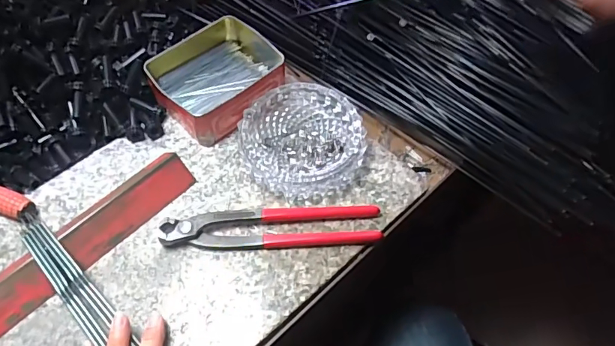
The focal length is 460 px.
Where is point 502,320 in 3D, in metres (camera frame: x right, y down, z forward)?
(0.488, 0.370, 1.150)

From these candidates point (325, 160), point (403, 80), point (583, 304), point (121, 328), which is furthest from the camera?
point (583, 304)

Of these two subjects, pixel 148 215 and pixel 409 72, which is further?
pixel 409 72

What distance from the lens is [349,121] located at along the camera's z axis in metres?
0.465

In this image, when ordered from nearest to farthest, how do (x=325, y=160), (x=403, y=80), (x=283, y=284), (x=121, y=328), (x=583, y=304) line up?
(x=121, y=328) → (x=283, y=284) → (x=325, y=160) → (x=403, y=80) → (x=583, y=304)

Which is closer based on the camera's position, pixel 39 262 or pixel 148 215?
pixel 39 262

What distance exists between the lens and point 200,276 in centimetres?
39.5

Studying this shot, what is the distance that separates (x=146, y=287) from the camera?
38.9 cm

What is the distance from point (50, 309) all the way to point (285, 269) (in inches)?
7.94

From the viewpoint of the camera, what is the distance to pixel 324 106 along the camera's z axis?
0.483 m

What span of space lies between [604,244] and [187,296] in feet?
3.301

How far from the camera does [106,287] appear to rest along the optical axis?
386 mm

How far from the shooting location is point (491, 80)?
490 mm

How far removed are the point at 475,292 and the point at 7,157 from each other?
3.477 ft

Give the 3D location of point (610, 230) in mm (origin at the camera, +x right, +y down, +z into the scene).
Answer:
(665, 127, 1021)

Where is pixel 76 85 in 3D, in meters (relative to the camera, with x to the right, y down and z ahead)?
(-0.242, -0.092, 0.471)

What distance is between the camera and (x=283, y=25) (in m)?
0.535

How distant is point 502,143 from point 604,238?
2.513ft

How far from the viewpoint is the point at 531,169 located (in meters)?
0.439

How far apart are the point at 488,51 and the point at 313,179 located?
245mm

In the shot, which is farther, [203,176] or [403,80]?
[403,80]

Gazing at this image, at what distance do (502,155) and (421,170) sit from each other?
0.265 feet

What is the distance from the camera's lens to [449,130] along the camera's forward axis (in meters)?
0.476
